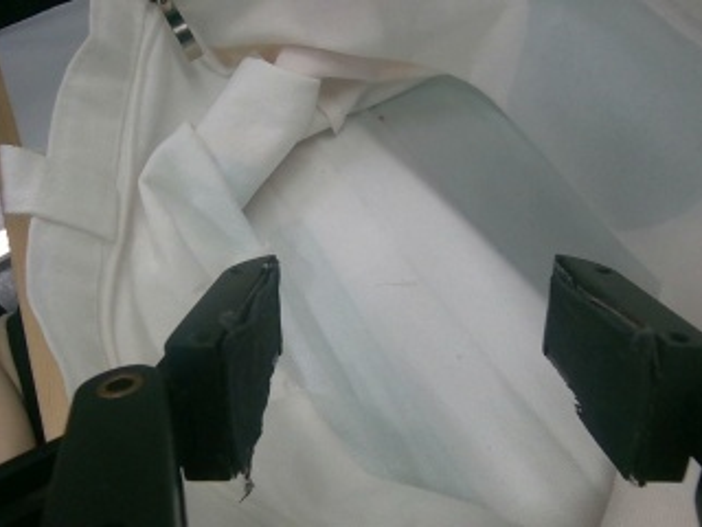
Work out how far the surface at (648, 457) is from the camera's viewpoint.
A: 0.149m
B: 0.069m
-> B: 0.069m
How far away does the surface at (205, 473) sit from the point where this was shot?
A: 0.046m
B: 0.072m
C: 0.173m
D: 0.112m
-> B: 0.072m
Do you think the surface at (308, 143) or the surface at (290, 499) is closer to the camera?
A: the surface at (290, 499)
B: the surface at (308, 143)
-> A: the surface at (290, 499)
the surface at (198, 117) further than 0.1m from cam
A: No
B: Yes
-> B: Yes
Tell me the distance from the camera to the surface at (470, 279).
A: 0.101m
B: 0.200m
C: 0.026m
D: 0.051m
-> B: 0.200m
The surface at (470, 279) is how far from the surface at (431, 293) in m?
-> 0.018m
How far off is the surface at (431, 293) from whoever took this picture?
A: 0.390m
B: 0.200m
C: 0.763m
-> B: 0.200m
